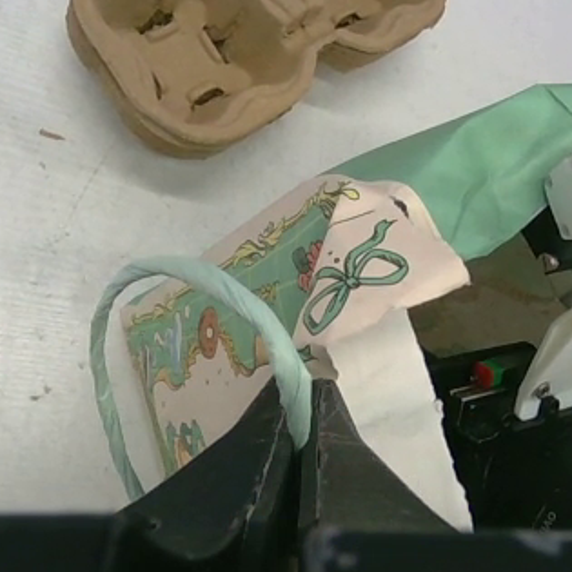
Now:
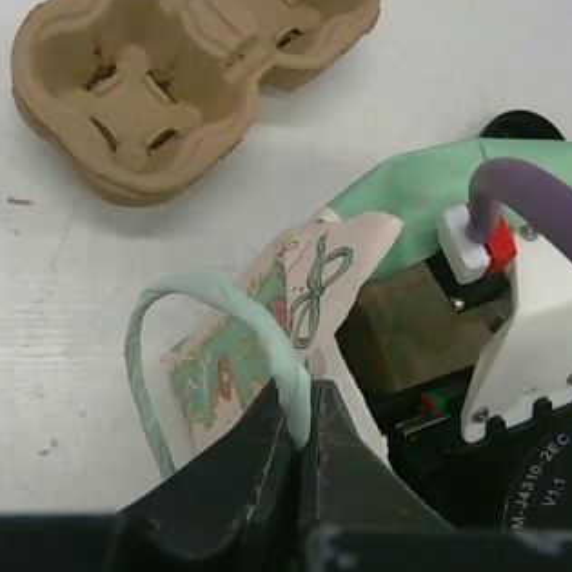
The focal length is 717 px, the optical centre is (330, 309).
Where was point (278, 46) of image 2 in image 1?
[337, 27]
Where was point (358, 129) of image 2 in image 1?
[400, 127]
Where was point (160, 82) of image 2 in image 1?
[215, 40]
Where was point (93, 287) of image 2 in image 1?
[112, 236]
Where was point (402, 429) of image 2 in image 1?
moved
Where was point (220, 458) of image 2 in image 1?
on the gripper
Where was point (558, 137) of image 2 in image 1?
out of view
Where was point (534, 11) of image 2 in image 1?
out of view
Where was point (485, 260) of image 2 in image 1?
moved
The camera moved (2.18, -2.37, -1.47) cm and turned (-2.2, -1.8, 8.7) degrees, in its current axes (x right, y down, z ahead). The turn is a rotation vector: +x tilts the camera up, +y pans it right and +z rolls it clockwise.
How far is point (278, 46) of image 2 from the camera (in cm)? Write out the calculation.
In image 1: (337, 27)
Lens distortion: small
Corrected for the turn = (337, 27) rotated by (2.2, 1.8, -8.7) degrees = (314, -5)
Shift in y = -5 - 46 = -51 px
Pixels from centre = -5 - 309 = -314 px
Depth = (focal length * move down - pixels from centre * move ahead) / shift = (717 * (-2.37) - (-314) * (-1.47)) / (-51) = (-1699.29 - 461.58) / (-51) = -2160.87 / (-51) = 42.4 cm
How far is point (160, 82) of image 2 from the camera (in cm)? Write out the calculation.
In image 1: (215, 40)
Lens distortion: small
Corrected for the turn = (215, 40) rotated by (2.2, 1.8, -8.7) degrees = (195, 29)
Shift in y = 29 - 82 = -53 px
Pixels from centre = 29 - 309 = -280 px
Depth = (focal length * move down - pixels from centre * move ahead) / shift = (717 * (-2.37) - (-280) * (-1.47)) / (-53) = (-1699.29 - 411.6) / (-53) = -2110.89 / (-53) = 39.8 cm
